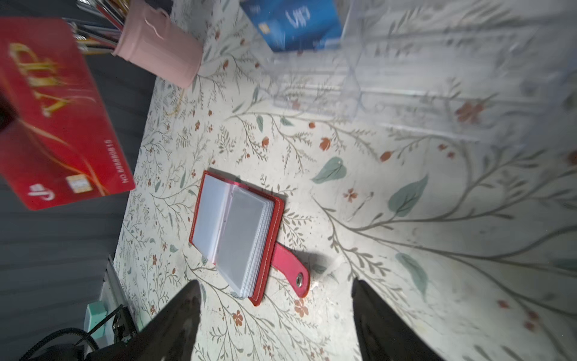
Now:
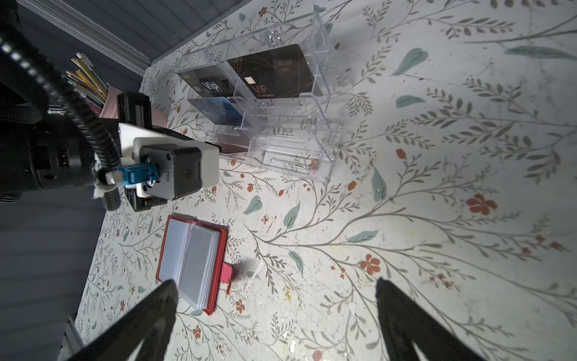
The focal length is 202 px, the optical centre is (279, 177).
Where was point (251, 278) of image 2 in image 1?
[322, 276]
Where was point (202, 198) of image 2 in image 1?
[248, 153]
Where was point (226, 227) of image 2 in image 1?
[283, 197]
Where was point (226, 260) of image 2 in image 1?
[281, 241]
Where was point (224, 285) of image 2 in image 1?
[278, 273]
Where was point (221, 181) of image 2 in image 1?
[277, 132]
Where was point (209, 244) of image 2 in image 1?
[260, 216]
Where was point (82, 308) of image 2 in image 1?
[119, 250]
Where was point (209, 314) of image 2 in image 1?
[255, 304]
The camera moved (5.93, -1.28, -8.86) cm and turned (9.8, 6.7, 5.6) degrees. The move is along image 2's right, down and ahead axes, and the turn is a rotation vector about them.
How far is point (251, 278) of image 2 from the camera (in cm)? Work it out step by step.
In image 1: (322, 276)
Lens distortion: small, but non-square pixels can throw off triangulation
Estimated depth ≈ 24.6 cm
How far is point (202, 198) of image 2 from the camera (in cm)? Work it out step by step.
In image 1: (248, 153)
Lens distortion: small
With the camera's turn undone = (248, 153) rotated by (-9.8, -6.7, -5.6) degrees = (223, 192)
Parallax in x = 223 − 202 = 21 px
Pixels from centre = 223 − 279 = -56 px
Depth = (focal length × move right − pixels from centre × move ahead) ÷ parallax = (202 × 5.93 − (-56) × (-8.86)) ÷ 21 = (1197.86 − 496.16) ÷ 21 = 701.7 ÷ 21 = 33.4 cm
